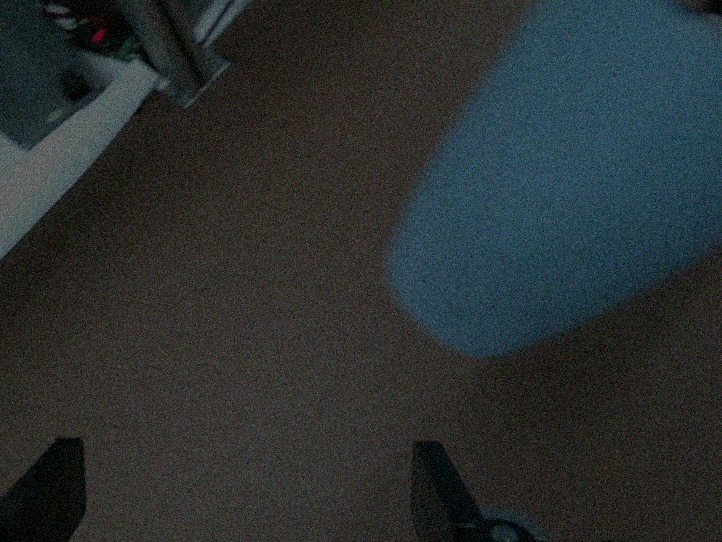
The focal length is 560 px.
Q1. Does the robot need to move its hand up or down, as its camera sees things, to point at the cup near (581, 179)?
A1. up

